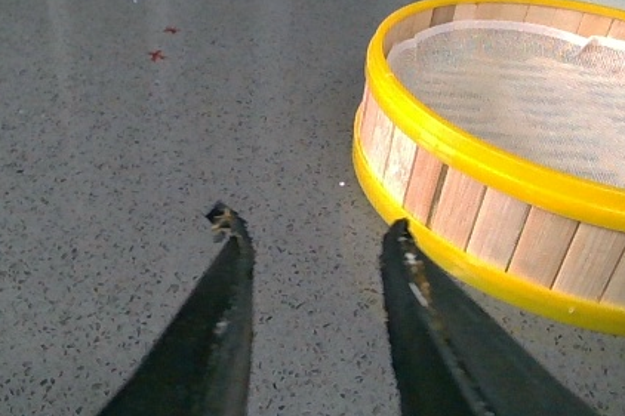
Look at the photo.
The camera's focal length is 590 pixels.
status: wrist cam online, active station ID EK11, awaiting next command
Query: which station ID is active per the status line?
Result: The active station ID is EK11.
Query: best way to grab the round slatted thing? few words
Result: Pinch the rim, lift it level.
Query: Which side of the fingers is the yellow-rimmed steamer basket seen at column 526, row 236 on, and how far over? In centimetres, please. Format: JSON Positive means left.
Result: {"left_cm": -9.7}
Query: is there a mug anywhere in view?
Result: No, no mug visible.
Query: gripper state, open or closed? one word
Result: Open
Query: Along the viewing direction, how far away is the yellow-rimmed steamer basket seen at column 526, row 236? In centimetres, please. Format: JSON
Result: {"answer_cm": 23.2}
